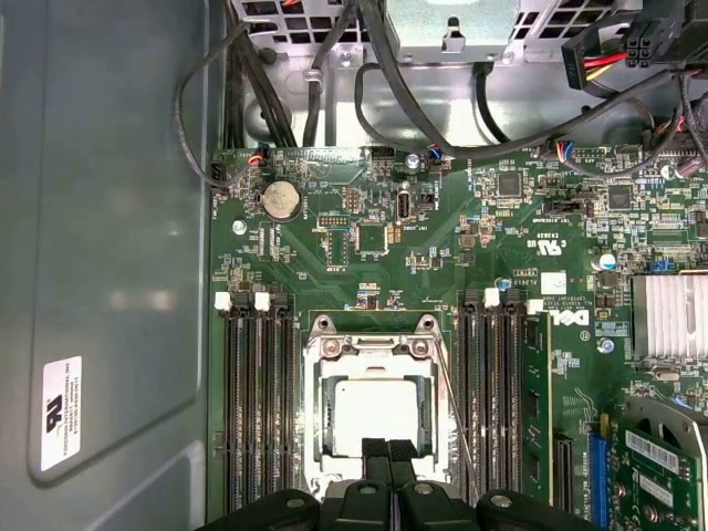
**Question:** Checking: how far is the cpu cover seen at 371,346 from my camera right now? Give it in cm. No need to be exact. Digits only.
**Answer:** 23

**Question:** Would you say the spot at 636,52 or the spot at 208,96 is farther from the camera?
**Answer:** spot at 208,96

**Question:** i need the depth for the spot at 581,248
Give it in cm. No need to be exact. Digits only.
**Answer:** 23

**Question:** Of the spot at 208,297 and the spot at 11,205, which one is farther from the camera?
**Answer:** spot at 208,297

**Question:** the camera and the spot at 542,270 less than 18 centimeters apart?
**Answer:** No.

**Question:** Say the depth of the spot at 328,169. Give it in cm. No need to be exact. Digits only.
**Answer:** 24

**Question:** What is the Euclidean distance between the spot at 581,248 and the cpu cover seen at 371,346? Give it in cm. No need to be exact. Digits only.
**Answer:** 12

**Question:** Measure the straight-line distance from the spot at 636,52 to the spot at 208,96. Give it in cm. No need to be exact. Digits only.
**Answer:** 20

